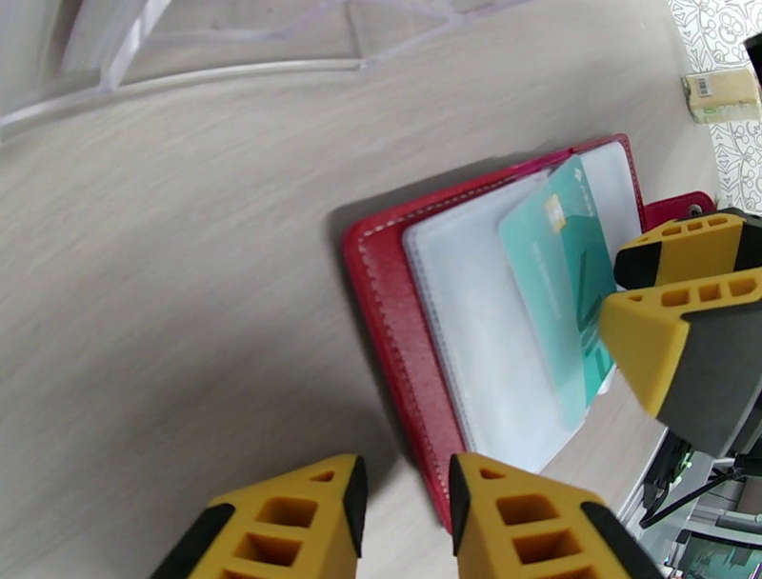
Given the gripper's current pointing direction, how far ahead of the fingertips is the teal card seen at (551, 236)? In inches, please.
2.0 inches
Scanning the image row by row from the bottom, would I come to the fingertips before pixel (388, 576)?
no
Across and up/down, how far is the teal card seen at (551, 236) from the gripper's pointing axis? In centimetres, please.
right 4.6 centimetres, then up 4.5 centimetres
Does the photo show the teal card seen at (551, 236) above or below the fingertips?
above
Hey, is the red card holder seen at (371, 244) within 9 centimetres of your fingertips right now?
yes
